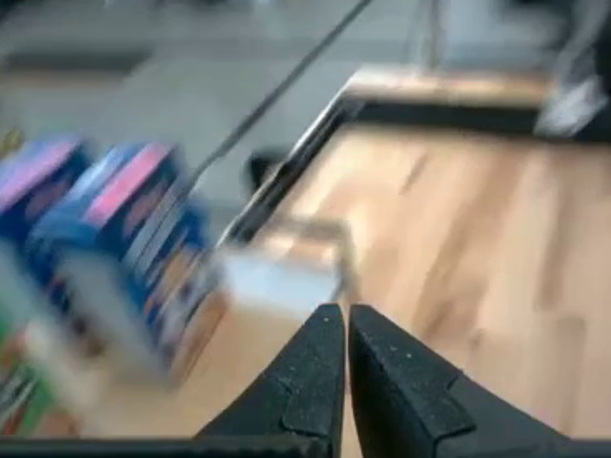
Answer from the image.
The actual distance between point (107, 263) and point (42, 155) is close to 9.3 cm.
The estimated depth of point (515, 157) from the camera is 68.5 cm.
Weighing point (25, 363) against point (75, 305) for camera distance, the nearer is point (25, 363).
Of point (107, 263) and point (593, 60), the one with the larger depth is point (593, 60).
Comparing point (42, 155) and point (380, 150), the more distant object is point (380, 150).
